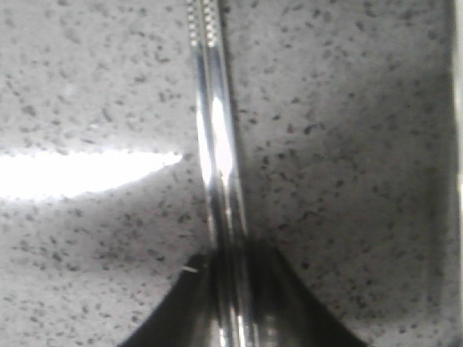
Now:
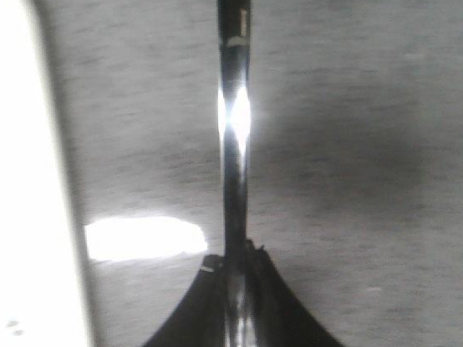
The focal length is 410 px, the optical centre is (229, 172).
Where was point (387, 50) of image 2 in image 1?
out of view
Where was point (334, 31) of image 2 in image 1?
out of view
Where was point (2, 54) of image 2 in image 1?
out of view
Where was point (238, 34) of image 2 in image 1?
moved
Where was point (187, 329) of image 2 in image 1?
on the gripper
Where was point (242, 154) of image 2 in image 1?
moved
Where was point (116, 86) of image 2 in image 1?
out of view
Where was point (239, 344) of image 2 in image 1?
moved
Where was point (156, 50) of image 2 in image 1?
out of view
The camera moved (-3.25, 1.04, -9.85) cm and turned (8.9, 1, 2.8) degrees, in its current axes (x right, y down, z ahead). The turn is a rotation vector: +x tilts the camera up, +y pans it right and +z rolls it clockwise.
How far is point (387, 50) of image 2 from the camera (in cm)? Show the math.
In image 1: out of view, so can't triangulate
Depth ~ 20.9 cm
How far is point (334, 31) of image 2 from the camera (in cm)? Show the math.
In image 1: out of view, so can't triangulate
Depth ~ 20.8 cm
